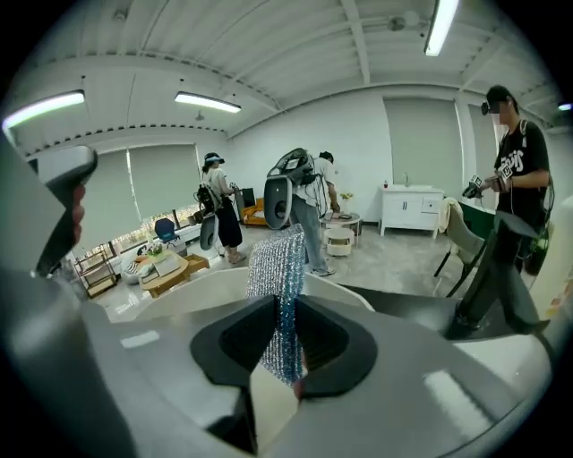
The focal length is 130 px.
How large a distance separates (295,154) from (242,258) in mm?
1638

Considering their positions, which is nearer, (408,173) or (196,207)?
(408,173)

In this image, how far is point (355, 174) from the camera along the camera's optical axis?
2.282 m

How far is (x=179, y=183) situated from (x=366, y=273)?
13.231ft

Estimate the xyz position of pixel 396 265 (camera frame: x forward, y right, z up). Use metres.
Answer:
(1.311, 1.269, -0.415)

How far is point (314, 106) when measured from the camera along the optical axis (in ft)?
6.935

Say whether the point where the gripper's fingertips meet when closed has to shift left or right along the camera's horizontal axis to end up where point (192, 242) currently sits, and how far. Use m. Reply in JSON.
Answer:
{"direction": "left", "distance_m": 2.343}

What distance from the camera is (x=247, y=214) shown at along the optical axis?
324.9 centimetres

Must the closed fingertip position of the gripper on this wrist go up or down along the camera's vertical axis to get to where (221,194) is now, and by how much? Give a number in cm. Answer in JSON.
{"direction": "up", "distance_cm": 48.8}

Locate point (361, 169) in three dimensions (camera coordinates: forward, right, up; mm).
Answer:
(2199, 1354, 1118)

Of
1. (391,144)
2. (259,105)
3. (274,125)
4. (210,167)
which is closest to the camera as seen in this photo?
(210,167)

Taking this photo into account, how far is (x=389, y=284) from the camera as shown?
1.104 metres

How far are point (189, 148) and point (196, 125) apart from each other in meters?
0.580

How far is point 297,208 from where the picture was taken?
1.193 m

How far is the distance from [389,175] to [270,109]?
264.0cm

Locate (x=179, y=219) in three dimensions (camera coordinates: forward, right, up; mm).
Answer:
(2834, -2698, 256)

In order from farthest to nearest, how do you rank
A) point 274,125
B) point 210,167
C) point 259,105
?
point 274,125 → point 259,105 → point 210,167

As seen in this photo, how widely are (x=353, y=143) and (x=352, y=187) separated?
826 mm

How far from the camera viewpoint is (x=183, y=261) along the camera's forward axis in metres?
1.114

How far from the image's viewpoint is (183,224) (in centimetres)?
292.0

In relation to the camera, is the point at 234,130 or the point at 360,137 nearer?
the point at 360,137

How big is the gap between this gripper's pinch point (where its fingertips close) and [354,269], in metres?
1.558

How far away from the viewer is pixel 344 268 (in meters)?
1.454

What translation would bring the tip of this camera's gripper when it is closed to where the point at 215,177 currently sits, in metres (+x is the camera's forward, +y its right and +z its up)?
(1.325, -0.854, 0.674)

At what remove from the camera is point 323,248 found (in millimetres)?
1933

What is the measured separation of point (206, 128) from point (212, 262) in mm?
3287

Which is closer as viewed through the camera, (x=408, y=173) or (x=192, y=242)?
(x=408, y=173)
